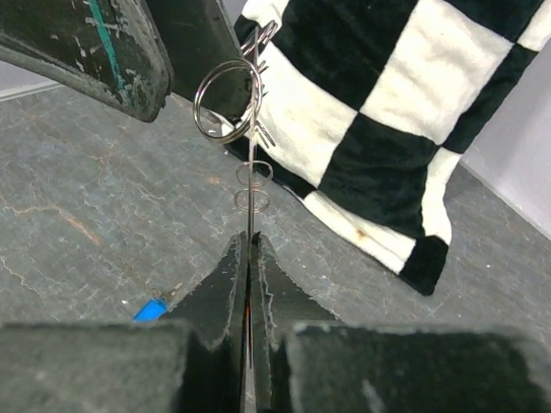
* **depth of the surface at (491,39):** 480 mm
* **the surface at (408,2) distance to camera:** 450 mm
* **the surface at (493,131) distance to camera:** 677 mm
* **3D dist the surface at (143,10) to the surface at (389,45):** 424 mm
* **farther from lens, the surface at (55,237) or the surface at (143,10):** the surface at (55,237)
